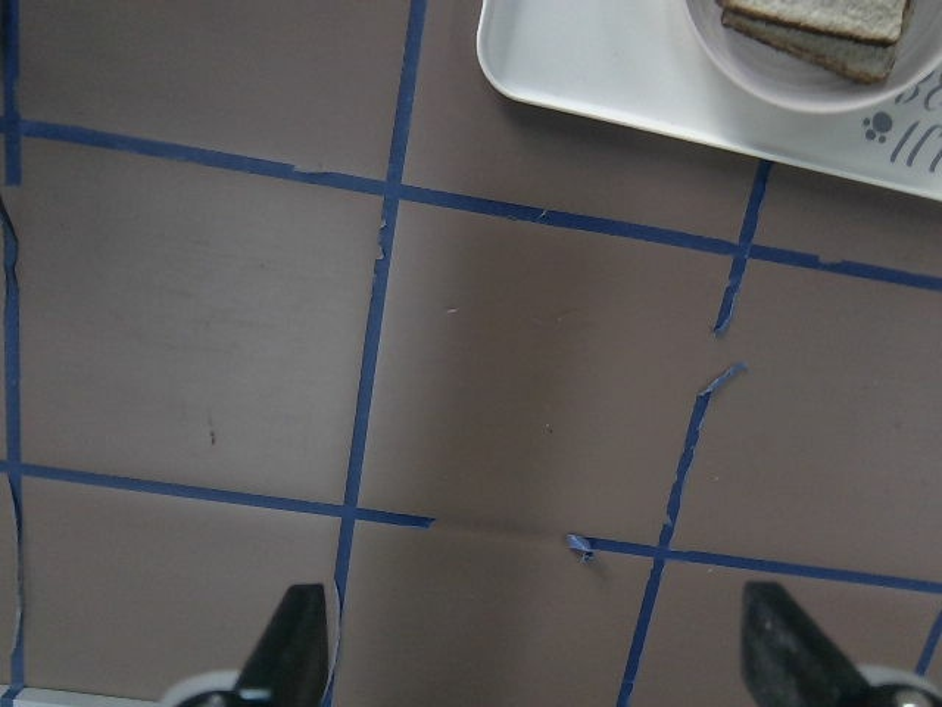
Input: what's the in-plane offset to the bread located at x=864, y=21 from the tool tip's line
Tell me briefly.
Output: That's 221 millimetres to the right and 231 millimetres up.
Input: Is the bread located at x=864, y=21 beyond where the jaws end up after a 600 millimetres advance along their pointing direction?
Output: No
